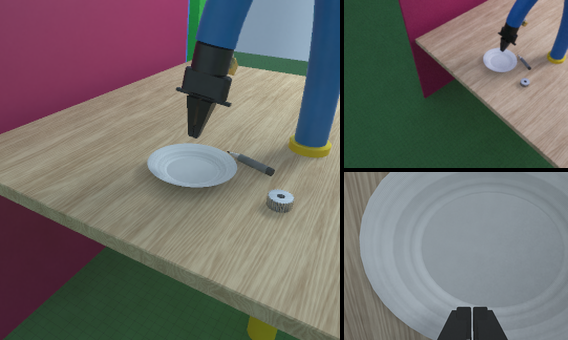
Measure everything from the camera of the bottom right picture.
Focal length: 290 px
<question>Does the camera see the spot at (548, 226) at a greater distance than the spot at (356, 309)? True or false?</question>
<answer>False.</answer>
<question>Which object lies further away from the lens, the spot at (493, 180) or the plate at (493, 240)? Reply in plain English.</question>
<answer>The plate at (493, 240) is the more distant one.</answer>
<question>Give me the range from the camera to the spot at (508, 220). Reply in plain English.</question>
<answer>Close to 0.187m.</answer>
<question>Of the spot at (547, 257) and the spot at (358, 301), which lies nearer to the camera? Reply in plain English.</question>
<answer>Going with the spot at (547, 257).</answer>
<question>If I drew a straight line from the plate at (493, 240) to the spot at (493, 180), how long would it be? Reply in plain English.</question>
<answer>I get 0.044m.</answer>
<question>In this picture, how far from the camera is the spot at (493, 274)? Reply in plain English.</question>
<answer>It's 0.215m away.</answer>
